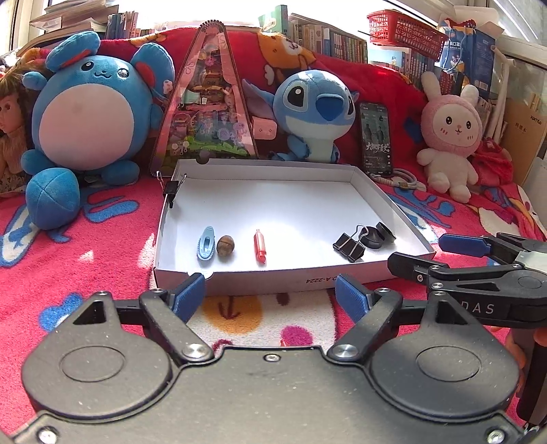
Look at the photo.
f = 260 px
Q: Pixel [145, 203] is how far from the camera, in cm? Answer in JSON.
A: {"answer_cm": 30.4}
Q: Next: pixel [329, 66] or pixel [251, 214], which is closer to the camera? Answer in JSON.
A: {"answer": "pixel [251, 214]"}
Q: quick check: pixel [173, 190] or pixel [388, 88] closer to cam? Answer in JSON.
A: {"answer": "pixel [173, 190]"}
Q: Pixel [288, 43] is how far from the camera, in cm? Answer in JSON.
A: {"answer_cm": 40.3}
Q: Now find how far pixel [329, 66] is from pixel [372, 81]. Use cm. Answer in JSON.
A: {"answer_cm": 10.2}
Q: Estimate depth: pixel [372, 81]. Use cm. Answer in JSON.
A: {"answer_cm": 46.7}
